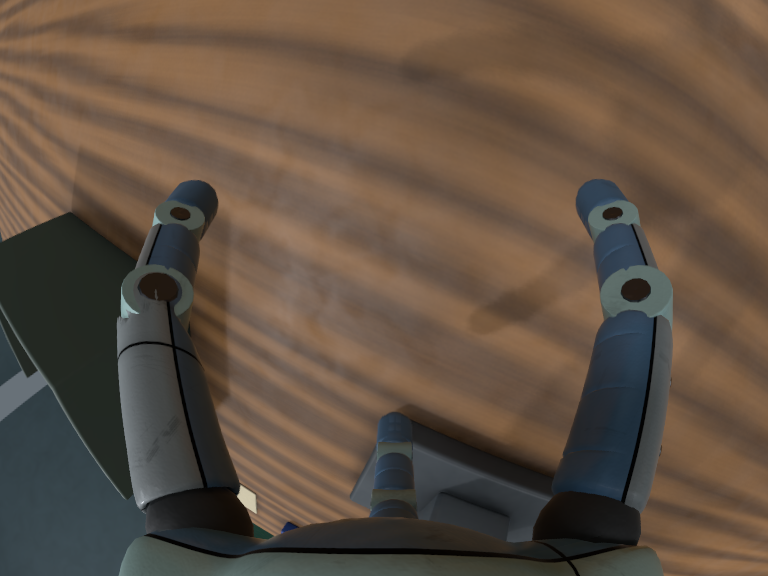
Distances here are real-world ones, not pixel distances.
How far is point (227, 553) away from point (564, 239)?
0.620ft

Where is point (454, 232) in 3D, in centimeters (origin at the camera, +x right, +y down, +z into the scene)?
(3.9, -3.1, 19.2)

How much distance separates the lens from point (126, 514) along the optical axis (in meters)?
3.296

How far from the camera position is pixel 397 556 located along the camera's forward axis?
2.3 cm

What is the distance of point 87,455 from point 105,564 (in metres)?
1.773

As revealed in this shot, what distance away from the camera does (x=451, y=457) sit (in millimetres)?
241

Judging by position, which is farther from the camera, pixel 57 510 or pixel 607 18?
pixel 57 510

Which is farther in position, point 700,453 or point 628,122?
point 700,453

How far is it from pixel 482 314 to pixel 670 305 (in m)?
0.150

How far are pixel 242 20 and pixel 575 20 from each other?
199 mm

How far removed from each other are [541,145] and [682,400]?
0.647ft

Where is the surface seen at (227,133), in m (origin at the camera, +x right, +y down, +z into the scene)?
(-0.109, -0.108, 0.216)

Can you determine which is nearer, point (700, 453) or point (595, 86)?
point (595, 86)

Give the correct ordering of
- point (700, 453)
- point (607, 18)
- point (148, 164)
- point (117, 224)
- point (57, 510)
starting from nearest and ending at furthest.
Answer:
point (607, 18) < point (700, 453) < point (148, 164) < point (117, 224) < point (57, 510)

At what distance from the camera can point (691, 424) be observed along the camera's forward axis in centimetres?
17.9

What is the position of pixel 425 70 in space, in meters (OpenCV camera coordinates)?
(0.021, -0.112, 0.158)

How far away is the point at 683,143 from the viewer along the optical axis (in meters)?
0.123

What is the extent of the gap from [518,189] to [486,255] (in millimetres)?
41

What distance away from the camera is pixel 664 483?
0.207 m

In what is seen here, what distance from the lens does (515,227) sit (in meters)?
0.178

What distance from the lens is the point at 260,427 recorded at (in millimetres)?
362

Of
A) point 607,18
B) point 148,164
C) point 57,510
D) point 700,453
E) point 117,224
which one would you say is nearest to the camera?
point 607,18

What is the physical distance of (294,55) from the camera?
176 mm
